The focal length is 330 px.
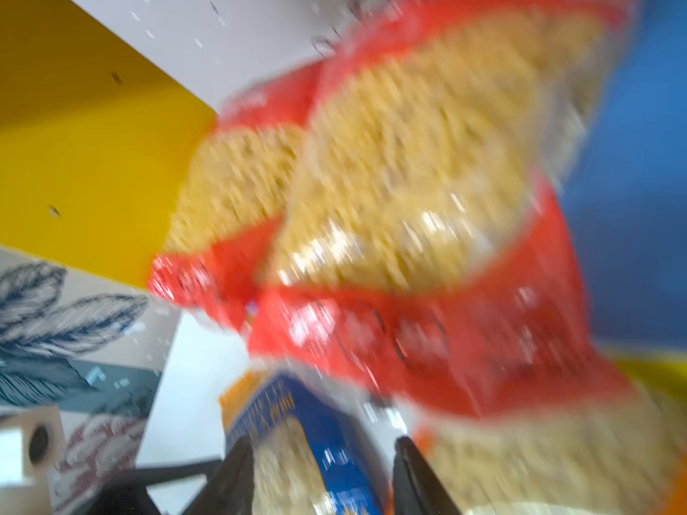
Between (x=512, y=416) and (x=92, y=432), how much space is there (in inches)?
29.04

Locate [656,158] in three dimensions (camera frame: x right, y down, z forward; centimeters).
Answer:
(11.4, -3.4, 13.0)

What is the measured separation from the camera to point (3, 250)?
503 millimetres

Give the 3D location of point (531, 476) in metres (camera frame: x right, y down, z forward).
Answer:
(0.109, 0.120, 0.199)

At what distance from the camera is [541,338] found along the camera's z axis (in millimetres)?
114

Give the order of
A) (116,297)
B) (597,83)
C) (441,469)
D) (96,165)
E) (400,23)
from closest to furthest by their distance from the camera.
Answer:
(597,83) < (400,23) < (441,469) < (96,165) < (116,297)

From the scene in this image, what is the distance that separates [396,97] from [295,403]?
27.2cm

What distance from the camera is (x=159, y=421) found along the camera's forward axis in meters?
0.57

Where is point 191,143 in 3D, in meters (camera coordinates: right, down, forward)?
(-0.162, -0.113, 0.344)

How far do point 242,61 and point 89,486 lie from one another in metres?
0.75

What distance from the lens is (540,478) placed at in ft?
0.64

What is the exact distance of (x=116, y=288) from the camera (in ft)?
2.04

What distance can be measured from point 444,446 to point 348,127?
212 mm

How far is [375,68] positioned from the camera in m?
0.17

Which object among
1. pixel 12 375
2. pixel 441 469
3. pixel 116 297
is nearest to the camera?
pixel 441 469

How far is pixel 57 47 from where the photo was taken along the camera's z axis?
10.30 inches

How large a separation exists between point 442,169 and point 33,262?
689 mm

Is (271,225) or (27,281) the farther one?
(27,281)

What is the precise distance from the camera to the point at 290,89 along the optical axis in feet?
0.85

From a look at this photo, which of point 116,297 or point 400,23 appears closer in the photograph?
point 400,23

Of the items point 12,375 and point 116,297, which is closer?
point 12,375

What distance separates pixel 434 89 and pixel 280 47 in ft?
1.45

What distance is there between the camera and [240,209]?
0.780 ft
